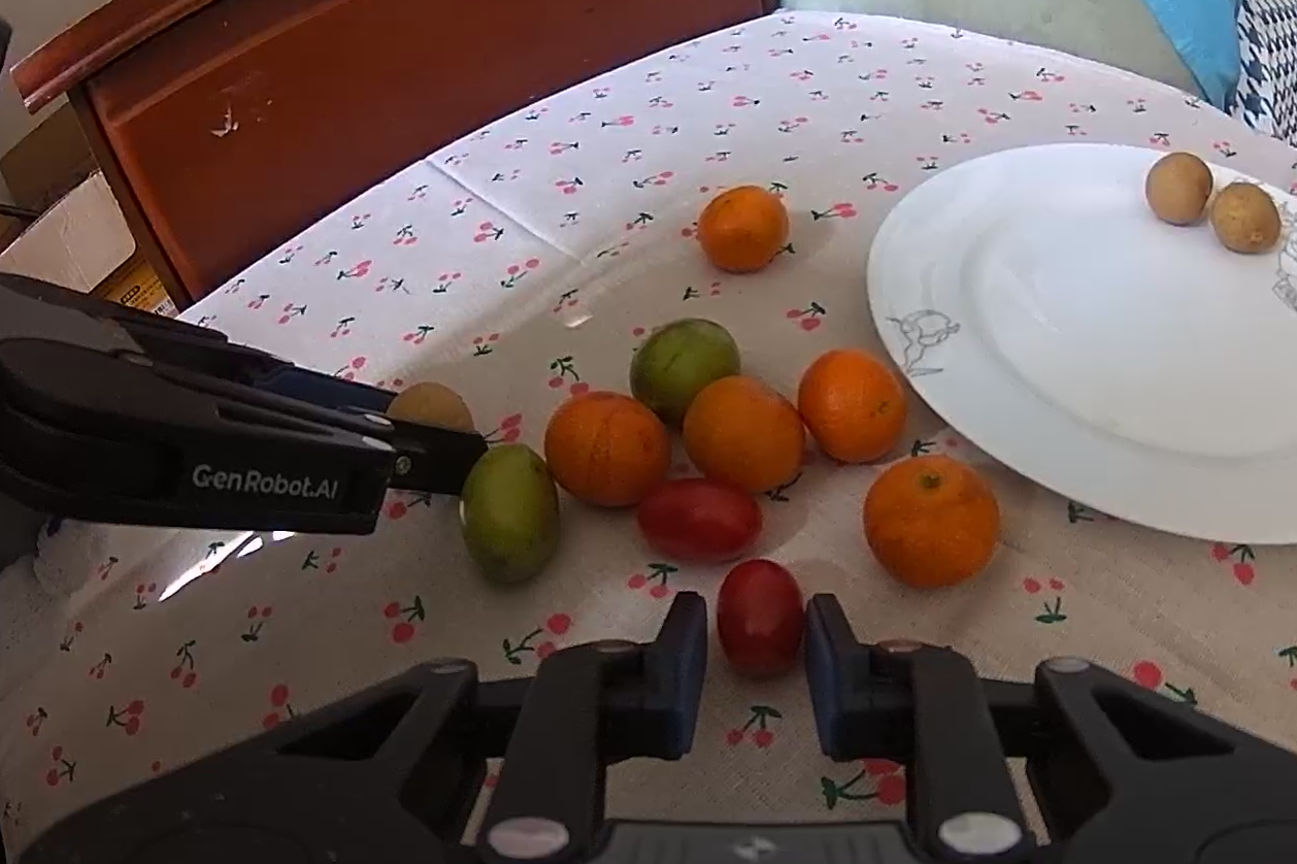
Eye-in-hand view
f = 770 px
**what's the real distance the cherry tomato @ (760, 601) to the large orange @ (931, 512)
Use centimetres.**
4.1cm

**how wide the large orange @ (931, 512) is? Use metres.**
0.031m

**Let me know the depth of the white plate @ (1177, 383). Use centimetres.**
20.1cm

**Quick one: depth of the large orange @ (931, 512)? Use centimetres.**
16.2cm

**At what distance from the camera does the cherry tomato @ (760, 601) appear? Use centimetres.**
16.0cm

